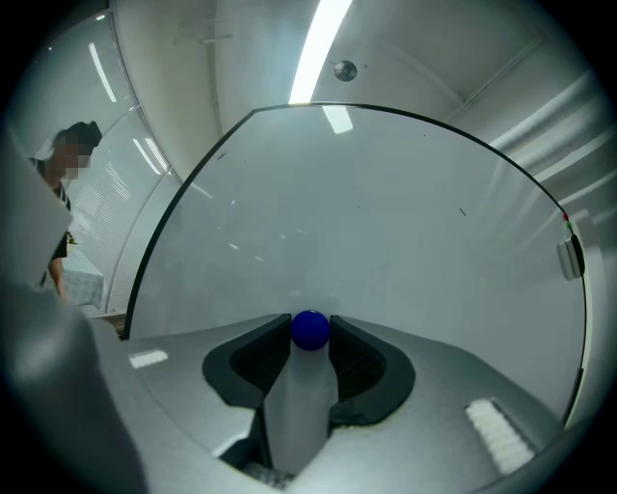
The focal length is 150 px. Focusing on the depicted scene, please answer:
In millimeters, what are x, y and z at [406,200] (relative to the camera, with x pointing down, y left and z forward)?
(-49, -105, 139)

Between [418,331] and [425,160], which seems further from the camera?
[425,160]

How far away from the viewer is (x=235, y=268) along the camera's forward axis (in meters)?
0.141

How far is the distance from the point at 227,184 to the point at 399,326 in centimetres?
26.4

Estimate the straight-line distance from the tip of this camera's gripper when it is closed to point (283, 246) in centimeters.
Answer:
6.3

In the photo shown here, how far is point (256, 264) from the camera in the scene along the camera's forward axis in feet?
0.459

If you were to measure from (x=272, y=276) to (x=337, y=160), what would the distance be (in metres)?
0.161

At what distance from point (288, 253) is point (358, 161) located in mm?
145

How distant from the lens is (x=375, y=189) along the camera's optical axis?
149mm

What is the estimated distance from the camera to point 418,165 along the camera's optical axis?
0.515 feet

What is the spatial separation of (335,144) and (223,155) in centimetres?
20.1

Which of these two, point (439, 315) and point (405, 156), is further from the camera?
point (405, 156)

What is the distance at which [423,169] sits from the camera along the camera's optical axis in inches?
6.05

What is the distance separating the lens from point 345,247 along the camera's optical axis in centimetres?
12.8

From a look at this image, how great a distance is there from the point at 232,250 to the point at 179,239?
98 mm

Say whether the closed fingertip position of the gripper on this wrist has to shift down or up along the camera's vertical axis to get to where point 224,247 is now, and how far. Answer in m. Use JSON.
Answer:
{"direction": "up", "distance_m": 0.050}

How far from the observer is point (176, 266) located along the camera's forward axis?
0.144 meters

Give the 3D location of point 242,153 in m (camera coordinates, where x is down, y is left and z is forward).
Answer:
(-0.154, 0.115, 0.210)

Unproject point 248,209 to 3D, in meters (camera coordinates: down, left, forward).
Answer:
(-0.041, 0.073, 0.160)

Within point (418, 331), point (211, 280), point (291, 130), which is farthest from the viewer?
point (291, 130)

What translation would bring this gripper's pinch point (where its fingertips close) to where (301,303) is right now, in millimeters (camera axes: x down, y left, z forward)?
(-4, 1, 10)

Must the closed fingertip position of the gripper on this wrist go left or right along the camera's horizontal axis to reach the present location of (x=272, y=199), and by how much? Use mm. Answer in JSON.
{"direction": "left", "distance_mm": 37}

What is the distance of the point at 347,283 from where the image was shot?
11.7cm

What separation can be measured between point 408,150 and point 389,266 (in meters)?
0.186

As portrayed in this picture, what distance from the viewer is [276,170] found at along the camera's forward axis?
0.179 meters

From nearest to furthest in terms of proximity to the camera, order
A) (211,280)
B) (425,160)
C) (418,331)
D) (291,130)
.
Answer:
(418,331) < (211,280) < (425,160) < (291,130)
